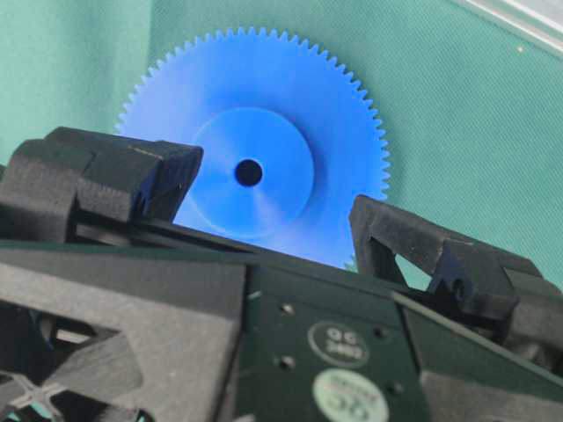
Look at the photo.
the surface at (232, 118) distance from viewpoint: 0.223 m
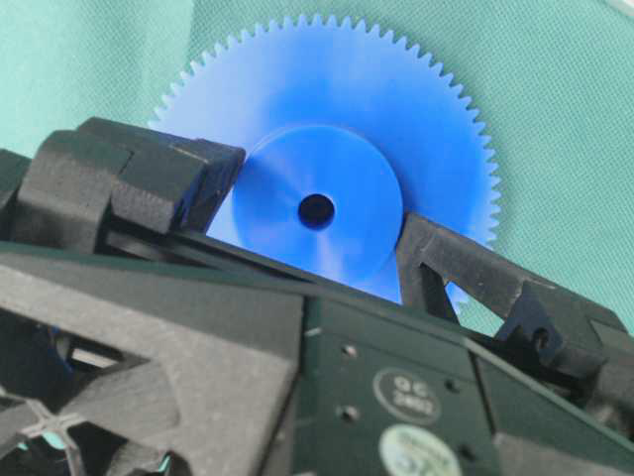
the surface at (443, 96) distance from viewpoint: 0.170 m
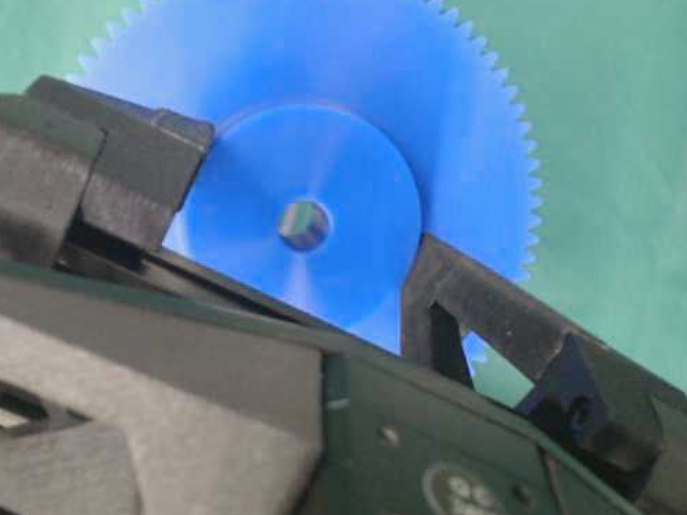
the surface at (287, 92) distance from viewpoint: 0.170 m
